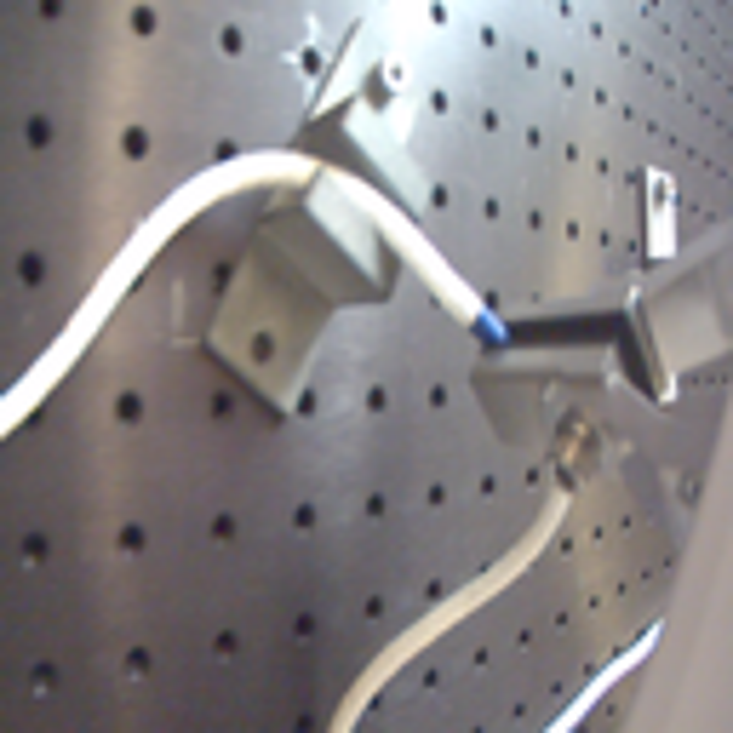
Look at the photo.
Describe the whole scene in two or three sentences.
A metal panel covered in rows of small holes fills the background, with metal brackets mounted on it. Pale cables run across the panel, one arching over a bracket and ending in a blue tip near a grey metal piece. The image is somewhat blurry, with a bright glare near the top.
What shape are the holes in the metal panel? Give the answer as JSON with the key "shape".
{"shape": "round"}
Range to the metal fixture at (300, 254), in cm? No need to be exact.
Estimated at 15 cm.
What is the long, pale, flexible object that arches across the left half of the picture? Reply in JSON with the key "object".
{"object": "white cable"}
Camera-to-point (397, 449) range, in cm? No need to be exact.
The depth is 19 cm.
